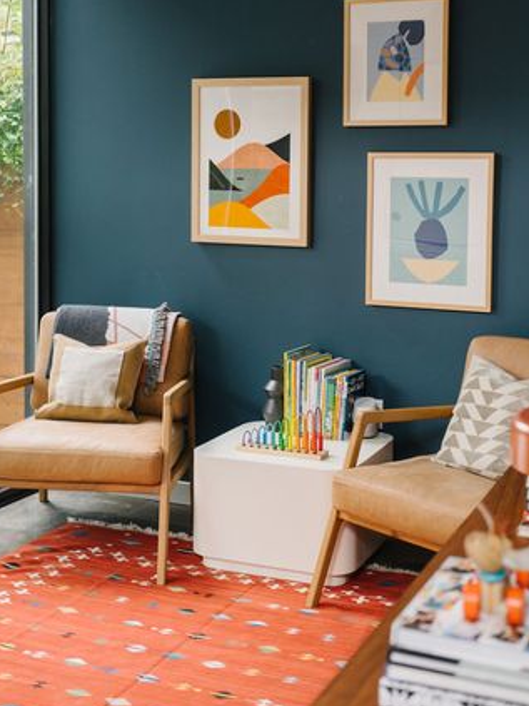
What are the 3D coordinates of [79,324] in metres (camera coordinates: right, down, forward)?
(-0.75, -0.12, 4.67)

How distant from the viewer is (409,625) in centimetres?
154

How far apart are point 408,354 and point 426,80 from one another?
1.03 m

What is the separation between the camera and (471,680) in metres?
1.48

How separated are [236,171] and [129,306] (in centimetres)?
77

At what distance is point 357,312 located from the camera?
4.47 meters

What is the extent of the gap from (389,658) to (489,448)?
7.55 feet

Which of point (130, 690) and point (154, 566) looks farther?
point (154, 566)

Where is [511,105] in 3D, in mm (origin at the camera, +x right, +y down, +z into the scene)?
(892, -891, 4124)

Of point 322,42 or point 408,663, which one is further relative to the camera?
point 322,42

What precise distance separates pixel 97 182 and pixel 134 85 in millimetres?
447

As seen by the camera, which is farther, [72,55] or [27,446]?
[72,55]

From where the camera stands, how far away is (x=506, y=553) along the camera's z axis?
5.25 ft

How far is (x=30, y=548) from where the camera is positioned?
4336mm

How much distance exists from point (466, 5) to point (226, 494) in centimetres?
197

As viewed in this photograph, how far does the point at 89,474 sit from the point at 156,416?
1.98 feet

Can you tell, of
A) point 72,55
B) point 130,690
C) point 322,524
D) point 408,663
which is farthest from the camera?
point 72,55

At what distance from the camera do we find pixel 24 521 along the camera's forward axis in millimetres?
4667

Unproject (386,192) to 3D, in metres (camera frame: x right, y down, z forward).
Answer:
(0.46, -0.60, 4.32)

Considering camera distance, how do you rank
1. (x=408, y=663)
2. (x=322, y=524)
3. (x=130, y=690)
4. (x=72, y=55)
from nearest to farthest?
1. (x=408, y=663)
2. (x=130, y=690)
3. (x=322, y=524)
4. (x=72, y=55)

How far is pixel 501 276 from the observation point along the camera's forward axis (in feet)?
13.8

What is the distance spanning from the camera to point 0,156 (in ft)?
15.5

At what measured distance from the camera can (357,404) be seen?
14.1 feet
